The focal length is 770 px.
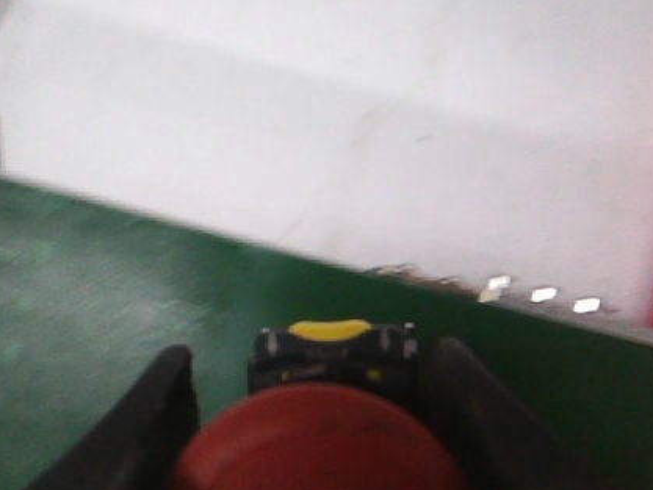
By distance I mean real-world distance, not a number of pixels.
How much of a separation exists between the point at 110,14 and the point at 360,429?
267 millimetres

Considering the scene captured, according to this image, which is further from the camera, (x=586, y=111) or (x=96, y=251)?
(x=586, y=111)

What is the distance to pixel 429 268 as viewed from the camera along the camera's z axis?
12.01 inches

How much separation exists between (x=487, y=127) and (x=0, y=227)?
0.610ft

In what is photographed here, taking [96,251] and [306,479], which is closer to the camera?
[306,479]

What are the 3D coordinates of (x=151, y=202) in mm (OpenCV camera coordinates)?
(-70, -17, 305)

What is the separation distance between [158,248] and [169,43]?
0.113 m

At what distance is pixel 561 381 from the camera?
236mm

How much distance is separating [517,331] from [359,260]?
0.275ft

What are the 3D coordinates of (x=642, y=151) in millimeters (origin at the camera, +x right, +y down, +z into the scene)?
(126, -38, 310)

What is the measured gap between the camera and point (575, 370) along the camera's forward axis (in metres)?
0.236

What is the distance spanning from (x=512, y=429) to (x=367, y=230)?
0.219 metres

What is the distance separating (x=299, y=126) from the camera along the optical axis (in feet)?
1.013

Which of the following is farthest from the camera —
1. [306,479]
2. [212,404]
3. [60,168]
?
[60,168]

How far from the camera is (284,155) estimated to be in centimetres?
30.8

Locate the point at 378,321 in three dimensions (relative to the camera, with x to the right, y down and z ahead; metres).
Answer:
(0.016, 0.023, 0.236)

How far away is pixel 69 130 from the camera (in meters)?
0.306

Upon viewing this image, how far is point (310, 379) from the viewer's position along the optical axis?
0.326ft

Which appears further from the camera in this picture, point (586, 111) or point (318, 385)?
point (586, 111)

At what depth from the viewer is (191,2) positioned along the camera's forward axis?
0.312m

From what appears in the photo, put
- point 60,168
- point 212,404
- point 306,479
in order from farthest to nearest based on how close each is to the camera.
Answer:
point 60,168 > point 212,404 > point 306,479

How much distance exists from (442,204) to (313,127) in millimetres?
60

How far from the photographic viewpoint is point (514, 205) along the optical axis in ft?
1.009
